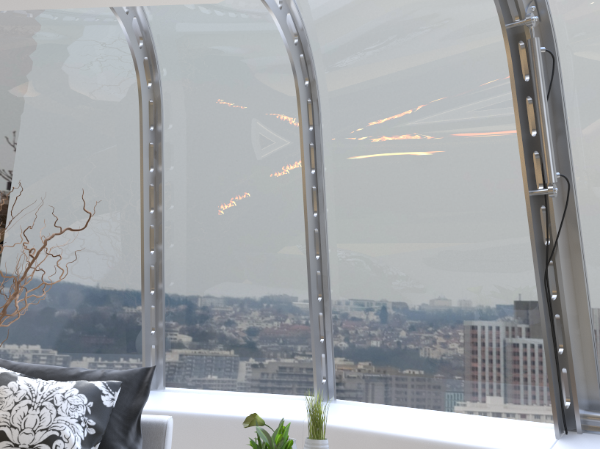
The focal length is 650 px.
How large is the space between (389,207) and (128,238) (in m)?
1.96

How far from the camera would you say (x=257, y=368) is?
4815 millimetres

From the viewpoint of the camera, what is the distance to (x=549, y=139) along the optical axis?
3.31m

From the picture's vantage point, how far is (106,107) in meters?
4.73

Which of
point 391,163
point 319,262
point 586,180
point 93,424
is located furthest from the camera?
point 319,262

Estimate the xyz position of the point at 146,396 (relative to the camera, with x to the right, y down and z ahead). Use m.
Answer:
(-0.79, 0.88, 3.35)

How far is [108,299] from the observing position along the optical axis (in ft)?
16.1

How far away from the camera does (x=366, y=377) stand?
14.9ft

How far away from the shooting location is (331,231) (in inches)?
180

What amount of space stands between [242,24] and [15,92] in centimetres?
184

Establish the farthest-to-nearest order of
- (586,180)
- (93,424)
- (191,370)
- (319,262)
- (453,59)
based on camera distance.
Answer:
(191,370) > (319,262) > (453,59) > (586,180) > (93,424)

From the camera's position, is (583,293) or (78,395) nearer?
(78,395)

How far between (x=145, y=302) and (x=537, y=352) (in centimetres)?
258

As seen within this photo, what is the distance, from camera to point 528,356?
3.82 metres

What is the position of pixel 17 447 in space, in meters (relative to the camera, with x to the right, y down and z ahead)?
(-1.21, 0.96, 2.79)

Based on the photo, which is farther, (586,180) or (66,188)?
(66,188)

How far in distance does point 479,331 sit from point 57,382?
2417mm

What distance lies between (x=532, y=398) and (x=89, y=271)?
319 cm

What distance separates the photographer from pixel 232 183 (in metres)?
4.69

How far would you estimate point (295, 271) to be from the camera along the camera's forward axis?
15.4 ft

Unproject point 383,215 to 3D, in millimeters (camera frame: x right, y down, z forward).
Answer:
(551, -61, 4304)

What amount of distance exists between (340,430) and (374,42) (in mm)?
2426

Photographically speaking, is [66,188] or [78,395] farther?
[66,188]
